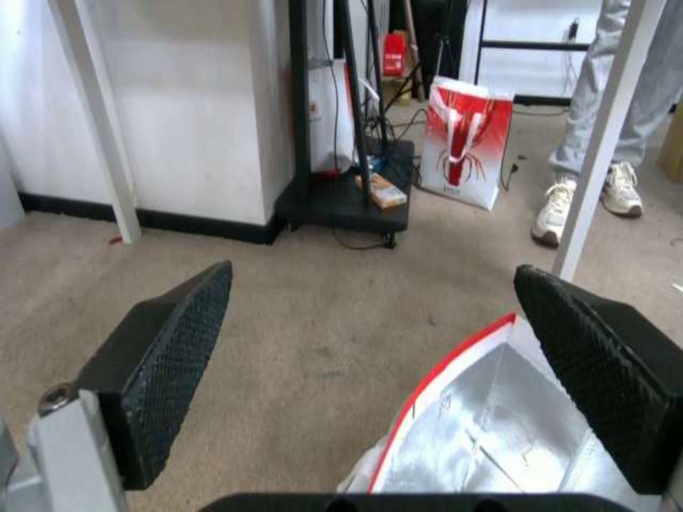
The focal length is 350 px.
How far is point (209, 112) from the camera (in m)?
0.941
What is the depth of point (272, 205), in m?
1.068
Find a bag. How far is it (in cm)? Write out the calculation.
Location: (468, 116)
Edges: (424, 136), (503, 150)
Size in pixels = √((503 - 424)² + (150 - 136)²) = 80 px
Physical size ≈ 27.9 cm
Depth = focal length · physical size / size in pixels = 350 · 27.9 / 80 = 122.1 cm
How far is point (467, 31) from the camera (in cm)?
246.3
